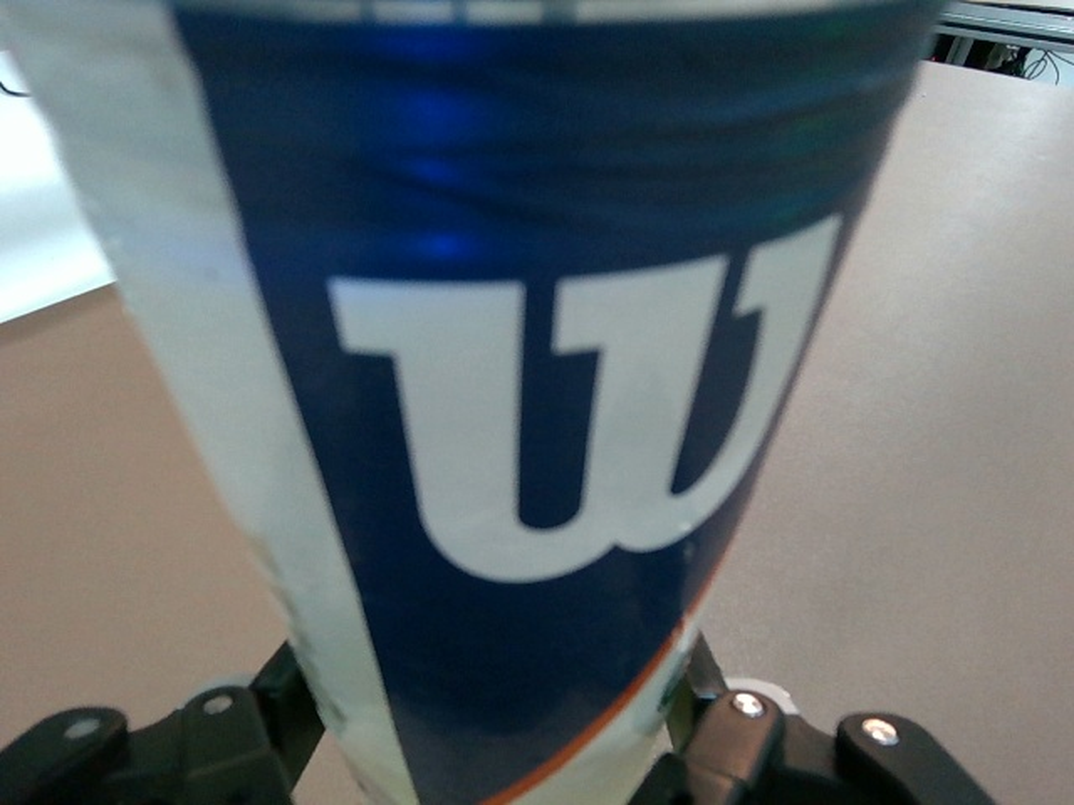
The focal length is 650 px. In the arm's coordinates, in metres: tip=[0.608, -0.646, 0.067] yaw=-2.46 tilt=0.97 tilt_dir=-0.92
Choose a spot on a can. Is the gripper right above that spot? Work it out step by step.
Can: pixel (472, 267)
Going straight down, the gripper lands at: (502, 762)
Error right in the image ≈ 0.000 m
Error up in the image ≈ -0.037 m, ignoring height (the point only appears above the landing spot because of the viewpoint)
Image right, in the arm's axes = (cos(yaw), sin(yaw)) = (cos(-2.46), sin(-2.46)) = (-0.777, -0.630)
Image up, in the arm's axes = (-sin(yaw), cos(yaw)) = (0.630, -0.777)
Move = error right × image right + error up × image up = 0.000 × (-0.777, -0.630) + (-0.037) × (0.630, -0.777) = (-0.023, 0.029) m
Goal = tip + move = (0.608, -0.646) + (-0.023, 0.029) = (0.585, -0.617) m
Length of the move = √((-0.023)² + 0.029²) = 0.037 m
Lined up (within 0.02 m)? 0.037 ≥ 0.02, so no
